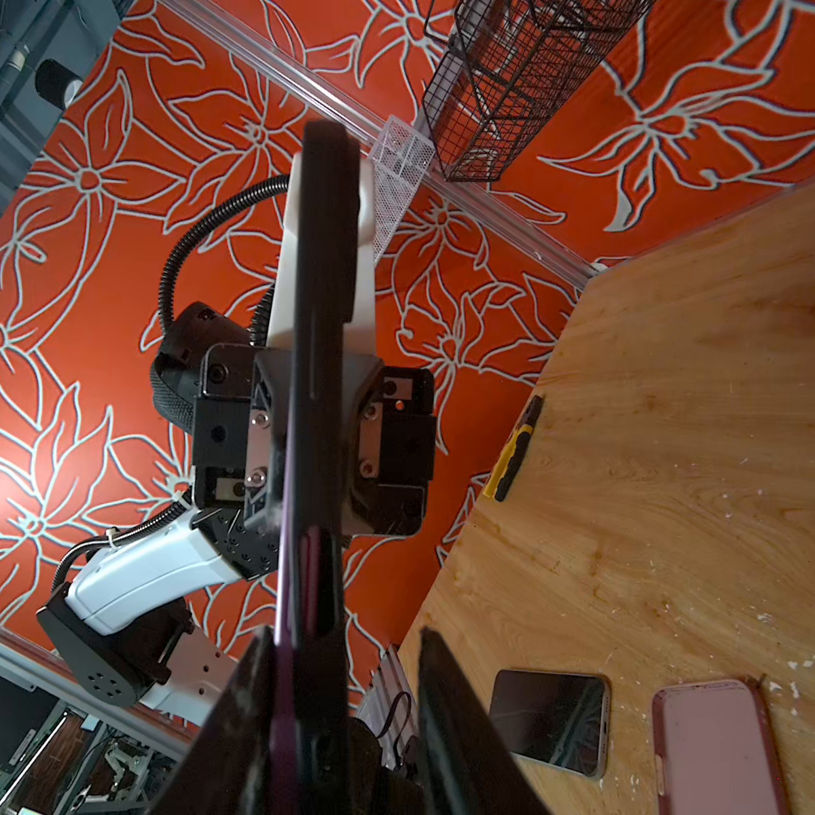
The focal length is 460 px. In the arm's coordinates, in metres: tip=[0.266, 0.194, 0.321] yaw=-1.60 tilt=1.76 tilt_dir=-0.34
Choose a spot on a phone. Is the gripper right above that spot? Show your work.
Phone: at (549, 711)
Where the gripper would land: right of the picture
Offset right in the picture ≈ -0.118 m
Offset up in the picture ≈ 0.306 m
Picture right, in the arm's axes = (cos(yaw), sin(yaw)) = (cos(-1.60), sin(-1.60)) = (-0.029, -1.000)
Picture up, in the arm's axes = (-sin(yaw), cos(yaw)) = (1.000, -0.029)
Move = offset right · picture right + offset up · picture up = -0.118 · (-0.029, -1.000) + 0.306 · (1.000, -0.029) = (0.309, 0.109) m
Target = tip + move = (0.266, 0.194) + (0.309, 0.109) = (0.575, 0.303) m
Distance to move = √(0.309² + 0.109²) = 0.328 m
Lined up (within 0.02 m)? 0.328 ≥ 0.02, so no
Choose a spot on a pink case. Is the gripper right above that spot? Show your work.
Pink case: at (716, 756)
Where the gripper would land: right of the picture
Offset right in the picture ≈ -0.031 m
Offset up in the picture ≈ 0.180 m
Picture right, in the arm's axes = (cos(yaw), sin(yaw)) = (cos(-1.60), sin(-1.60)) = (-0.029, -1.000)
Picture up, in the arm's axes = (-sin(yaw), cos(yaw)) = (1.000, -0.029)
Move = offset right · picture right + offset up · picture up = -0.031 · (-0.029, -1.000) + 0.180 · (1.000, -0.029) = (0.181, 0.026) m
Target = tip + move = (0.266, 0.194) + (0.181, 0.026) = (0.447, 0.220) m
Distance to move = √(0.181² + 0.026²) = 0.183 m
Lined up (within 0.02 m)? 0.183 ≥ 0.02, so no
